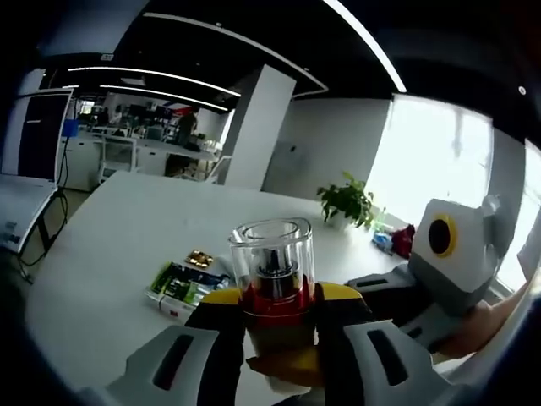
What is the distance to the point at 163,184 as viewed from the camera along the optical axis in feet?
2.785

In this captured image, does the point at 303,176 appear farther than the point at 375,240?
Yes

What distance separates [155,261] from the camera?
0.352m

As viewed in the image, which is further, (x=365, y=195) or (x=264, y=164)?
(x=264, y=164)

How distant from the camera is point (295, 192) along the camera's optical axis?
3.436 metres

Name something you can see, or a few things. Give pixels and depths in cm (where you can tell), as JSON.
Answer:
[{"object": "pump bottle", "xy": [273, 292], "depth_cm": 7.6}, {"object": "potted plant", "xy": [348, 201], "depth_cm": 99.3}, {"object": "white table", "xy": [110, 228]}, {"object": "green packet", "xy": [182, 283], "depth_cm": 32.6}]

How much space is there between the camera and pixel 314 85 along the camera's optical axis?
2.909 m

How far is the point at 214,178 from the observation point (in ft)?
6.666

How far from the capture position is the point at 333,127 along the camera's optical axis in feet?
9.425

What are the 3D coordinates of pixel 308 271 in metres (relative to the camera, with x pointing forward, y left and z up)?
(0.082, -0.016, -0.033)

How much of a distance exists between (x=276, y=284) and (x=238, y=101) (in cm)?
344.4

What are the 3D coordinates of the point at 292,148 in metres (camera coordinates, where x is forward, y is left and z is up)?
(3.563, -0.362, 1.124)

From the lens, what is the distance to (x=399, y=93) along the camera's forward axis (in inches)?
74.49

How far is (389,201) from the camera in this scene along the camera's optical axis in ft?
7.022

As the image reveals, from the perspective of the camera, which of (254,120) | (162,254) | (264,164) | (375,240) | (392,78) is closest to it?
(162,254)

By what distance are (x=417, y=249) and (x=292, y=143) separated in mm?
3746

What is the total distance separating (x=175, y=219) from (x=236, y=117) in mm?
2774

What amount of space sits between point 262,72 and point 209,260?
3.062 meters
